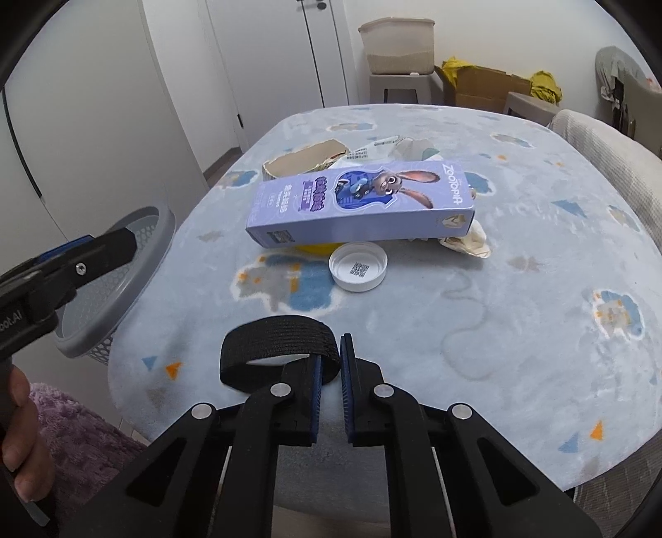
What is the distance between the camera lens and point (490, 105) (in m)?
0.778

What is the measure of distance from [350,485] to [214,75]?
199.9cm

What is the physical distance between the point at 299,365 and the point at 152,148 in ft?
2.655

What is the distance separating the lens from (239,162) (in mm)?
368

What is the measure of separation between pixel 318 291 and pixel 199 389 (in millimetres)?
107

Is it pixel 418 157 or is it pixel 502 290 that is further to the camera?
pixel 418 157

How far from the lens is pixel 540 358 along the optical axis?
112 mm

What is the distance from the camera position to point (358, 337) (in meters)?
0.148

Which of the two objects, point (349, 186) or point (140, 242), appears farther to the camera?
point (140, 242)

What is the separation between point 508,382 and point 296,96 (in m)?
1.697

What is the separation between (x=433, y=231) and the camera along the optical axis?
0.493 ft

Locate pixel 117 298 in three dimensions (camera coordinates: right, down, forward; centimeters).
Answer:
(-21.0, 2.1, 18.4)

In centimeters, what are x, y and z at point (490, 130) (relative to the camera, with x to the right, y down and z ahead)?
(29.5, -27.2, 34.5)

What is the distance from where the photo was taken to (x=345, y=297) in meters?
0.168

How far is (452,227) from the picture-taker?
144 millimetres

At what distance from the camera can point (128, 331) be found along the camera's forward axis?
0.178 metres

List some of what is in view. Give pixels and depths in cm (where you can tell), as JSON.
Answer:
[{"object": "table", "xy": [517, 310], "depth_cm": 13.6}, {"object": "purple Zootopia box", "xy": [364, 202], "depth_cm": 14.6}, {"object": "torn beige carton", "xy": [303, 161], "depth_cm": 21.9}, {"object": "grey perforated bin", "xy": [120, 290], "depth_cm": 18.8}, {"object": "black elastic band", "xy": [277, 337]}, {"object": "white cap", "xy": [358, 265], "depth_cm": 18.3}]
